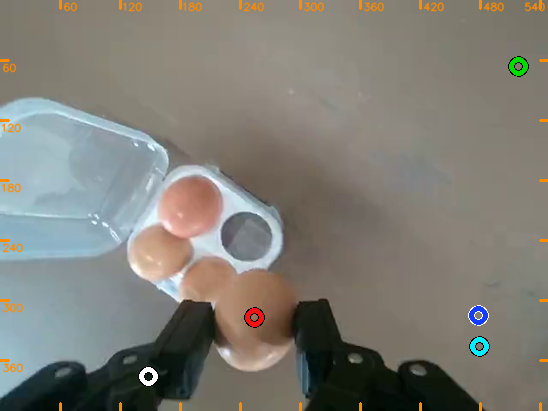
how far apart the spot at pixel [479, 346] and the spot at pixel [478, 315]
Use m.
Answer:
0.032
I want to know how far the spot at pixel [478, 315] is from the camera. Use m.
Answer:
0.290
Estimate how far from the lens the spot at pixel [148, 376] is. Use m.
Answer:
0.092
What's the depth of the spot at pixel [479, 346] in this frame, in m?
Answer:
0.298
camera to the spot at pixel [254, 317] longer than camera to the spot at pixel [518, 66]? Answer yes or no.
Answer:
no
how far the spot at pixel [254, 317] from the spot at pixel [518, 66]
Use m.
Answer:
0.261
